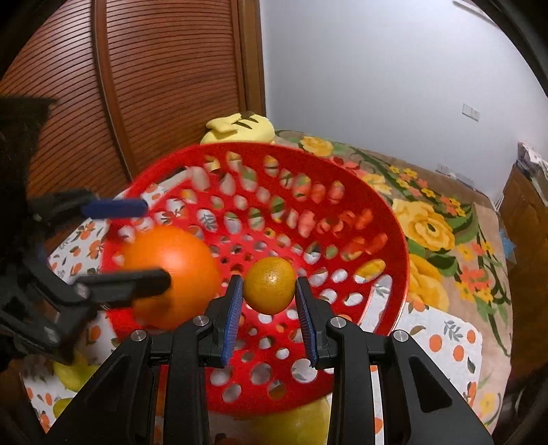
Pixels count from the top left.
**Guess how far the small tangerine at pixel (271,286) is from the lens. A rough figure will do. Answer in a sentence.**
Relative to the camera, the small tangerine at pixel (271,286) sits at a depth of 11 cm.

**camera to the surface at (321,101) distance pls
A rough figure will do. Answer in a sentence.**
The picture puts the surface at (321,101) at a depth of 169 cm.

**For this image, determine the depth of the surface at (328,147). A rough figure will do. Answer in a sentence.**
In this image, the depth of the surface at (328,147) is roughly 111 cm.

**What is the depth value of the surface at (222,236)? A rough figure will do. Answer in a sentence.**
The surface at (222,236) has a depth from the camera of 26 cm.

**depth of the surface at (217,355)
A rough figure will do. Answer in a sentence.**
In camera coordinates, the surface at (217,355) has a depth of 7 cm.

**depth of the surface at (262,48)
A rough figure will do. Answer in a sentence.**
The distance from the camera to the surface at (262,48) is 157 cm.

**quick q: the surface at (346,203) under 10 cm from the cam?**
No.

